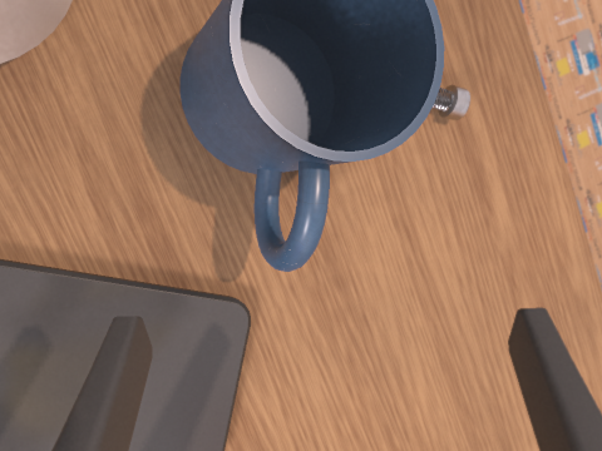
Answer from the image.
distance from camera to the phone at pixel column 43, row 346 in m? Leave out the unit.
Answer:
0.211
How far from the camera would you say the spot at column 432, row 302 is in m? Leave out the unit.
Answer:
0.280
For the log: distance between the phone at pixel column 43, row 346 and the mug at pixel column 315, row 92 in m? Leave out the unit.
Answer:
0.148
